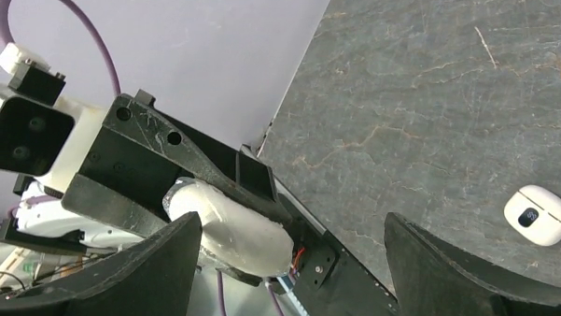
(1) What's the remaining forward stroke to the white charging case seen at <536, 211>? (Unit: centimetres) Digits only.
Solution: 9.9
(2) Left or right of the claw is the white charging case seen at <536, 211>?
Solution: right
